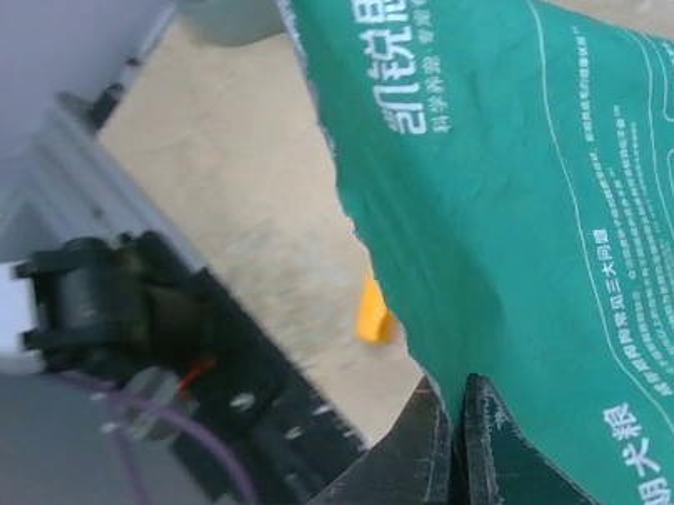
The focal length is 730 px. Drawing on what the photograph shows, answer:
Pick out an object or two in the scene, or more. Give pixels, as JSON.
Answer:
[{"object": "scoop", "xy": [372, 310]}]

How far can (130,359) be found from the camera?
527 millimetres

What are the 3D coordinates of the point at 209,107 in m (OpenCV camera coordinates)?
(-0.107, -0.125, 0.669)

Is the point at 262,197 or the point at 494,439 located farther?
the point at 262,197

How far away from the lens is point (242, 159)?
638 millimetres

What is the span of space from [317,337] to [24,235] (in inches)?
14.26

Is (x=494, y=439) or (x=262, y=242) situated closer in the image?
(x=494, y=439)

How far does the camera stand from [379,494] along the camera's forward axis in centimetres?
8.6

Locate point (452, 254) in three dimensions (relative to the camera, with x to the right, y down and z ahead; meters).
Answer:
(0.025, 0.000, 0.153)

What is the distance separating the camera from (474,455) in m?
0.099

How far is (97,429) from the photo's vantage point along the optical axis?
0.668 m

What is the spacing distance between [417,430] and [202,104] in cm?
59.9

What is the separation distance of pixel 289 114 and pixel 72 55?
25.3 centimetres

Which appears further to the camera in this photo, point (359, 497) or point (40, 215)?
point (40, 215)

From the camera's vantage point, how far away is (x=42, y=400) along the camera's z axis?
71.5cm

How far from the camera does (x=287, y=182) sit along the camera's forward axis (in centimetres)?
60.6

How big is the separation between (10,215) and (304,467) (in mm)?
428

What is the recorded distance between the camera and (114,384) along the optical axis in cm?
61.2
